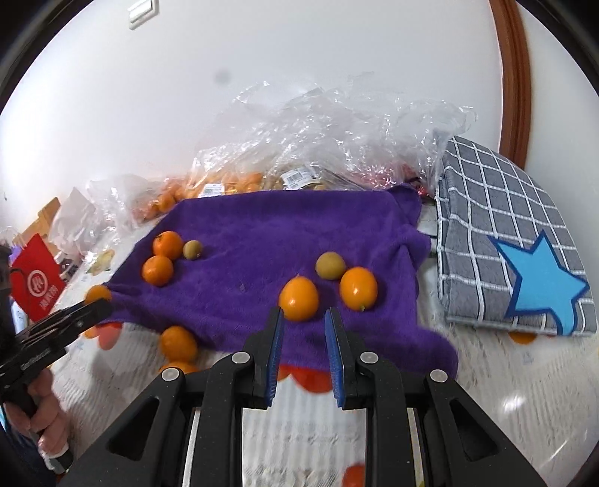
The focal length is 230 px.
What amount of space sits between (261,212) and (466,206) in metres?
0.270

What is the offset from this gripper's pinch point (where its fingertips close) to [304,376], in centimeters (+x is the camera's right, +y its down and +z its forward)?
(-0.1, 5.4, 2.6)

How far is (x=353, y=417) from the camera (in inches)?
4.93

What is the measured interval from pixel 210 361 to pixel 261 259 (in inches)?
4.88

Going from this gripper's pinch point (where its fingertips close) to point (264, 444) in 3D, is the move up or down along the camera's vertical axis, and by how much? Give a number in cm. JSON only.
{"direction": "down", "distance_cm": 9.2}

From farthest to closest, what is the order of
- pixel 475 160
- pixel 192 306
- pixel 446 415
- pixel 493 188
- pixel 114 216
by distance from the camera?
pixel 114 216 > pixel 475 160 > pixel 493 188 > pixel 192 306 > pixel 446 415

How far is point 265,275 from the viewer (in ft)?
0.768

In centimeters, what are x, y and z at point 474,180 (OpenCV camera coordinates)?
(23.8, -10.4, 24.4)

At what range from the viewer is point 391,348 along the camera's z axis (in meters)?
0.126

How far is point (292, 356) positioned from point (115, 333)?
8.62 inches

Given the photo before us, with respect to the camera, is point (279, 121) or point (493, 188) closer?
point (493, 188)

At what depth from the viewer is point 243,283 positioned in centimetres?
22.9

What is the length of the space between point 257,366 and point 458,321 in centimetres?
16.3

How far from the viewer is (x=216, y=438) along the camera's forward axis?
0.137 ft

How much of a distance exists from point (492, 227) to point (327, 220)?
0.702 feet

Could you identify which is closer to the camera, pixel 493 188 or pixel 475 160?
pixel 493 188

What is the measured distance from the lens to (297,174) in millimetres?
340

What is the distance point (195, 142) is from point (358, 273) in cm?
45.6

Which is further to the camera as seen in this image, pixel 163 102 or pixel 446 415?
pixel 163 102

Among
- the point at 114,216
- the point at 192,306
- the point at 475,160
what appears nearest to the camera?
the point at 192,306

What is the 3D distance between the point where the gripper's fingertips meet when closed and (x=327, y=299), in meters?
0.072

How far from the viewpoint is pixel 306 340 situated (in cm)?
14.3

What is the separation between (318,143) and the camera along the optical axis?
33.7 cm

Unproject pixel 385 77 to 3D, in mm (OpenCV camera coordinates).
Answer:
(154, -336, 322)

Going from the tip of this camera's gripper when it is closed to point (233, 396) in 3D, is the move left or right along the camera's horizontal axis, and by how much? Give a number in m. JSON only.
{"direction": "left", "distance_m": 0.022}

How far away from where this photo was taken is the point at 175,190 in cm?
41.7

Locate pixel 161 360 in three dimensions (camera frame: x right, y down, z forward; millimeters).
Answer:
(-133, 100, 171)
